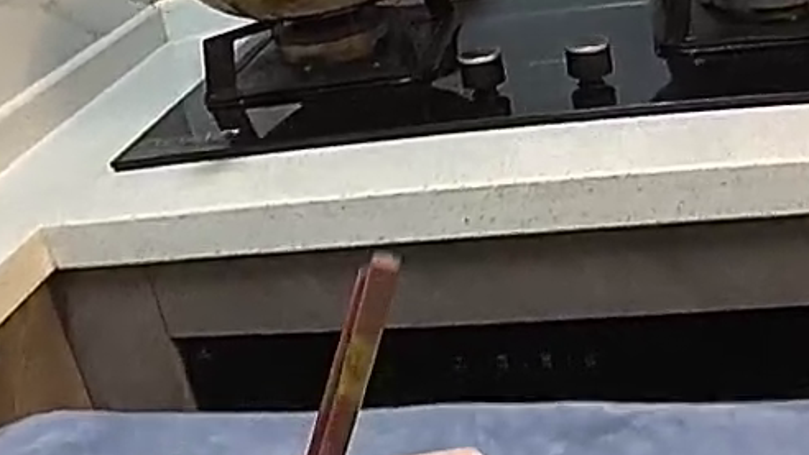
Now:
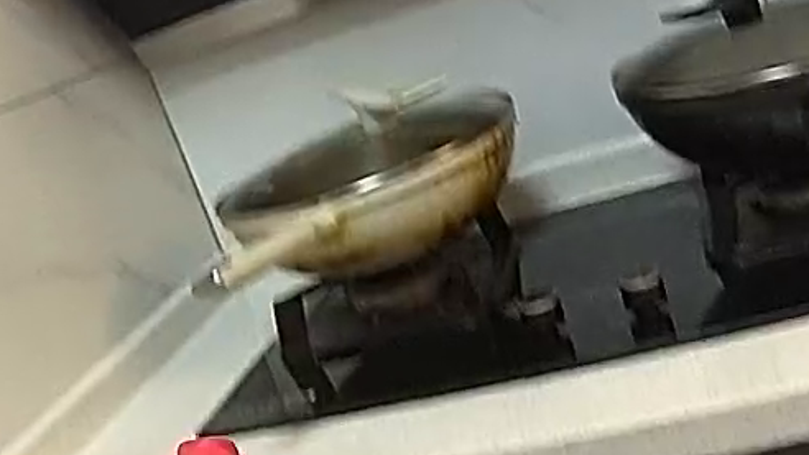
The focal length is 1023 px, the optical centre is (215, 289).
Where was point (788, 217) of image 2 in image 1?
[742, 19]
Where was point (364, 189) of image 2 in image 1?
out of view
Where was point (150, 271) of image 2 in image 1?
[80, 15]
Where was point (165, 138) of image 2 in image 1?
out of view
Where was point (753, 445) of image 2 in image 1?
[693, 218]
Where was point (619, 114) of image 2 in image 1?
out of view
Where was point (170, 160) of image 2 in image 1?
out of view
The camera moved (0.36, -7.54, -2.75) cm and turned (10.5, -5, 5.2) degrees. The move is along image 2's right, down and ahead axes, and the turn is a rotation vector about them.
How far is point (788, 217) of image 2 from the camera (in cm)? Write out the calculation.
Same point in image 1: (742, 19)
Lens distortion: too large to triangulate
Depth by eye: about 85.3 cm
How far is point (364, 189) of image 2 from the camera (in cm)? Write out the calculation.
Same point in image 1: out of view, so can't triangulate
Depth by eye: about 90.7 cm
